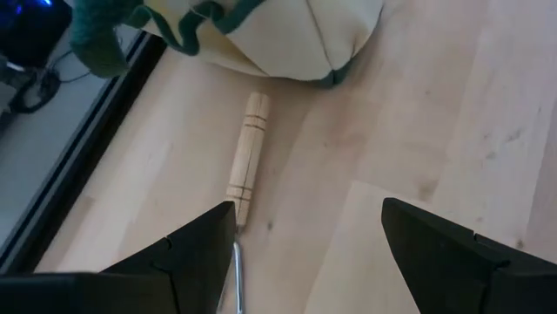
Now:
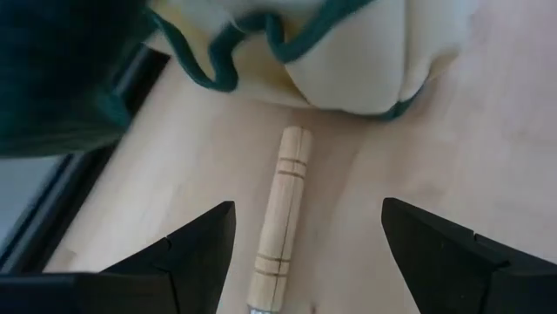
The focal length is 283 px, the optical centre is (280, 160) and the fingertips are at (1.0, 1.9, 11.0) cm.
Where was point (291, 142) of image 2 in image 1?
[253, 103]
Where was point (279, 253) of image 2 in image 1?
[243, 183]
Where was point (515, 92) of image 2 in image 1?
[427, 64]
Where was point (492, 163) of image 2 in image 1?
[405, 118]
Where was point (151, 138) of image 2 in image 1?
[153, 105]
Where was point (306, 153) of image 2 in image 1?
[265, 112]
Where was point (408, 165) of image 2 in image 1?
[345, 120]
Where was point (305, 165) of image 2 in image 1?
[264, 120]
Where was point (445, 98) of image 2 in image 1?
[375, 69]
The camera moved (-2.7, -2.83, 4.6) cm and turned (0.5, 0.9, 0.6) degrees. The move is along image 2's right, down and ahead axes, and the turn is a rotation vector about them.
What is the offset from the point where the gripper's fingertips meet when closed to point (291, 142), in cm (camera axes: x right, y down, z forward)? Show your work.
In image 1: (253, 103)
Lens distortion: small
Without the rotation = (253, 103) rotated by (-0.5, -0.9, -0.6) degrees = (248, 106)
Disparity in x = 248 - 291 = -43 px
Pixels from centre = 248 - 280 = -32 px
Depth = (focal length · move right - pixels from centre · move ahead) / disparity = (283 · (-2.7) - (-32) · 4.6) / (-43) = (-764.1 - (-147.2)) / (-43) = -616.9 / (-43) = 14.3 cm
Right of the camera = (x - centre x) · depth / focal length = (291 - 280) · 14.3 / 283 = 0.6 cm
Down from the camera = (y - centre y) · depth / focal length = (142 - 160) · 14.3 / 283 = -0.9 cm
Offset = (right, down, depth) - fingertips = (0.6, -0.9, 14.3) - (1.0, 1.9, 11.0) = (-0.4, -2.8, 3.3) cm
Between the fingers? no
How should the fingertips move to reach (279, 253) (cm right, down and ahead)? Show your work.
In image 1: (243, 183)
Lens distortion: small
Without the rotation = (243, 183) rotated by (-0.5, -0.9, -0.6) degrees = (239, 186)
Disparity in y = 186 - 253 = -67 px
Pixels from centre = 186 - 160 = 26 px
Depth = (focal length · move down - pixels from centre · move ahead) / disparity = (283 · (-2.83) - 26 · 4.6) / (-67) = (-800.89 - 119.6) / (-67) = -920.49 / (-67) = 13.7 cm
Right of the camera = (x - centre x) · depth / focal length = (279 - 280) · 13.7 / 283 = 0.0 cm
Down from the camera = (y - centre y) · depth / focal length = (253 - 160) · 13.7 / 283 = 4.5 cm
Offset = (right, down, depth) - fingertips = (0.0, 4.5, 13.7) - (1.0, 1.9, 11.0) = (-1.0, 2.6, 2.7) cm
Between the fingers? no
